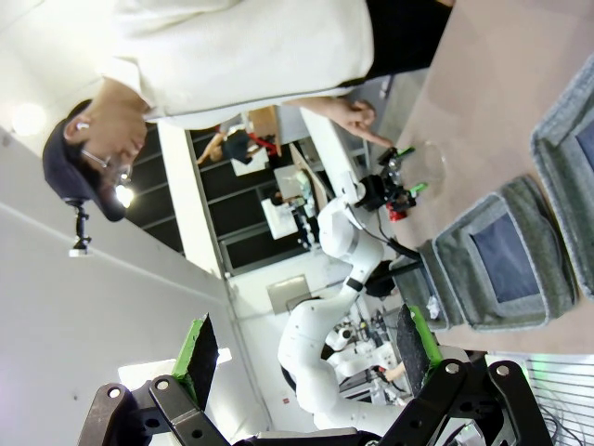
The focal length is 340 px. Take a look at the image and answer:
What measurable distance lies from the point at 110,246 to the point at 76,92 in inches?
91.76

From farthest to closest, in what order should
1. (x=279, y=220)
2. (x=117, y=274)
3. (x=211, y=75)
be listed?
(x=279, y=220)
(x=117, y=274)
(x=211, y=75)

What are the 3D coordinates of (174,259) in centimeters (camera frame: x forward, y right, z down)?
(389.2, -142.3, 35.2)

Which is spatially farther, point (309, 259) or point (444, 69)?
point (309, 259)

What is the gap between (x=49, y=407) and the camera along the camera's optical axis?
126.6cm

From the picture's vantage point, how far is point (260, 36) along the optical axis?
52.3 cm

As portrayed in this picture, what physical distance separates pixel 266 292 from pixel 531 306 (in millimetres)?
5195

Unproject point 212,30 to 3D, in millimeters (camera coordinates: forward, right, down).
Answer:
(485, -134, -330)

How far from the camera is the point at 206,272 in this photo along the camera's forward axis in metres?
4.922

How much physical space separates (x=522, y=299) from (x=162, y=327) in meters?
3.071

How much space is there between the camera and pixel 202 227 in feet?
17.016

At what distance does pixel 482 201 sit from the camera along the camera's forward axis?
475 mm

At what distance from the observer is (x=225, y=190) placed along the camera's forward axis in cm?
554.6

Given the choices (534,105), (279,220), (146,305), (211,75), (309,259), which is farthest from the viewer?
(309,259)

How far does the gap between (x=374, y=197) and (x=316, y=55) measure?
0.354m

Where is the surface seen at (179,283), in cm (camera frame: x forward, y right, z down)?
(377.5, -131.9, 62.2)

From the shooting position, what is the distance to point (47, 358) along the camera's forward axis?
142.4 cm

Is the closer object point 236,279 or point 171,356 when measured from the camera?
point 171,356

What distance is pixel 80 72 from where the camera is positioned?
10.080ft

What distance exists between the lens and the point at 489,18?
0.374 m

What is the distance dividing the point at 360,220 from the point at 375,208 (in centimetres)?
4.7

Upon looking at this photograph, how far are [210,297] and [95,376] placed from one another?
2894 mm

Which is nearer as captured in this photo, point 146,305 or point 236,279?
point 146,305
